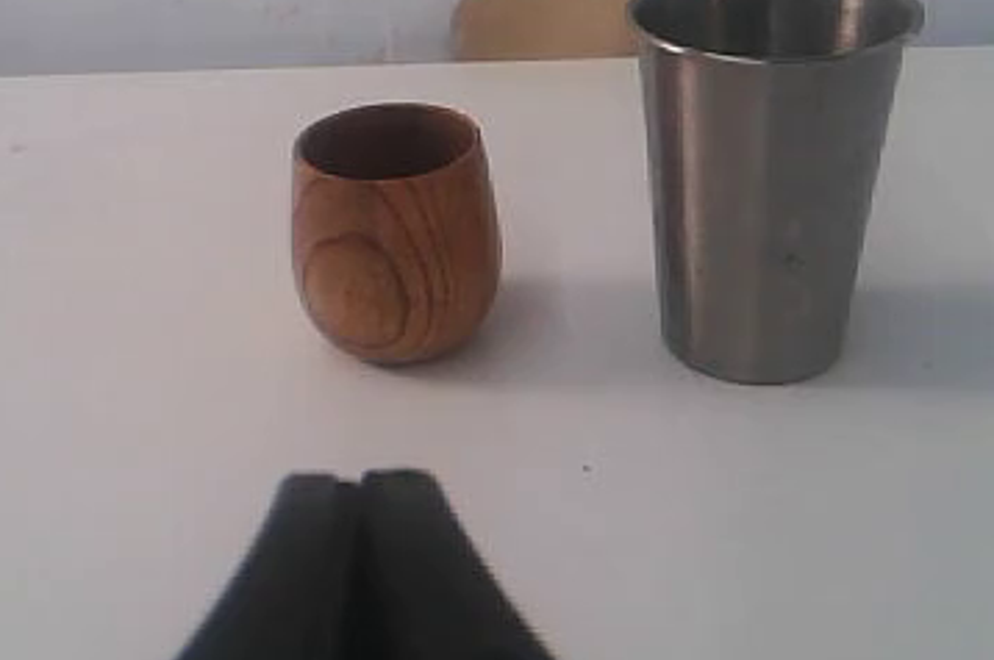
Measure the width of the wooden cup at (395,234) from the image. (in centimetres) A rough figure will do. I'd say 7 cm.
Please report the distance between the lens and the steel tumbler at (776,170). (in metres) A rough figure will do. I'd say 0.41 m.
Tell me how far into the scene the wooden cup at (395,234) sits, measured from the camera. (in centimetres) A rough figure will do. 44 cm from the camera.
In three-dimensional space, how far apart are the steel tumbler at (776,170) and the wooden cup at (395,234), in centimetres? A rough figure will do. The distance is about 12 cm.
